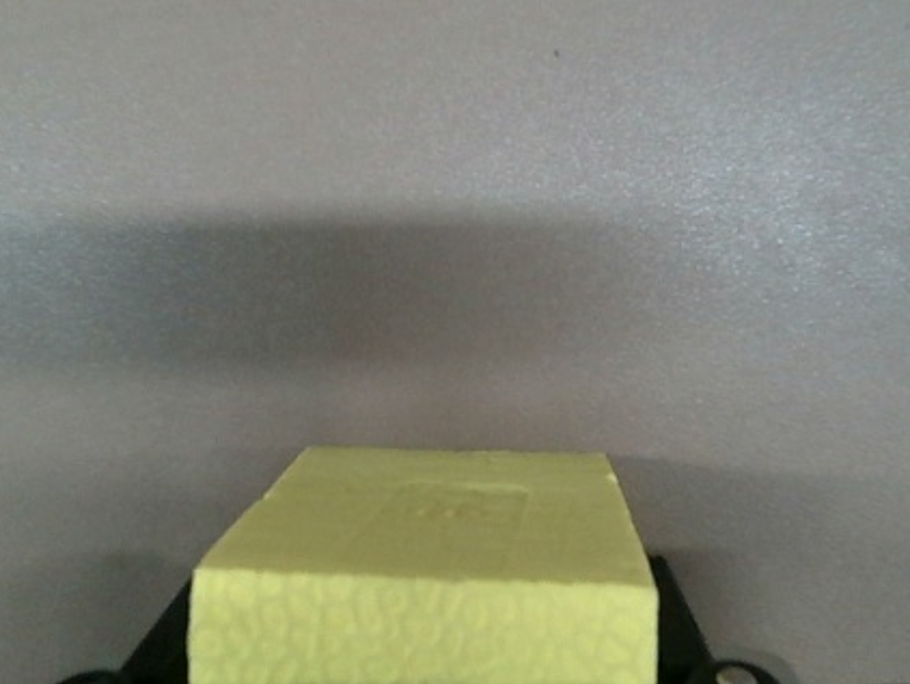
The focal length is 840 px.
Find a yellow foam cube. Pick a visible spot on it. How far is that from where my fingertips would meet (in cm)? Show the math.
Where the fingertips would meet: pixel (435, 583), depth ≈ 16.4 cm
Yellow foam cube: pixel (421, 620), depth ≈ 10.5 cm
Forward = object depth − fingertip depth = 10.5 − 16.4 = -5.9 cm
Right of the fingertips ≈ 0.2 cm
Down from the fingertips ≈ -1.7 cm
Distance = √(forward² + right² + down²) = √((-5.9)² + 0.2² + (-1.7)²) = 6.1 cm
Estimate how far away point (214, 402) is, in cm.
16.6
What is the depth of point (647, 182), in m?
0.159
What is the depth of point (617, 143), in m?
0.159
